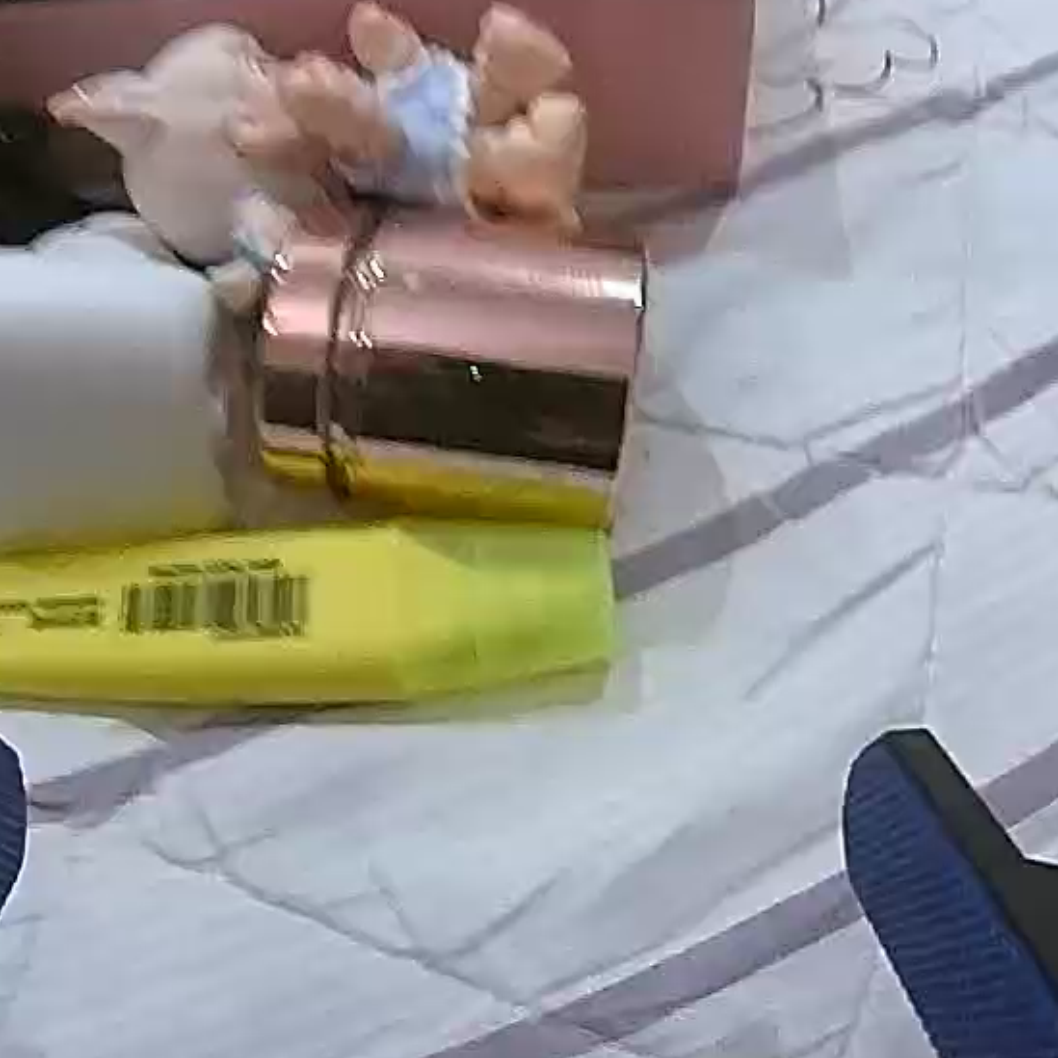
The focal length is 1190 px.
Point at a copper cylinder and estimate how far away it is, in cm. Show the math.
Location: (444, 367)
Endpoints: (259, 335), (628, 397)
Size in pixels = sqrt((628 - 259)^2 + (397 - 335)^2) = 374 px
Actual size: about 5.1 cm
Depth = focal length * actual size / size in pixels = 1190 * 5.1 / 374 = 16.2 cm
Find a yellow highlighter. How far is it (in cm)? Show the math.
Location: (251, 619)
Endpoints: (274, 530), (283, 706)
Size in pixels = sqrt((283 - 274)^2 + (706 - 530)^2) = 176 px
Actual size: about 2.5 cm
Depth = focal length * actual size / size in pixels = 1190 * 2.5 / 176 = 16.9 cm
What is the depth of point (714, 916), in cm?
14.4
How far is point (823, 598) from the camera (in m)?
0.17
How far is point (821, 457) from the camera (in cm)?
18.5
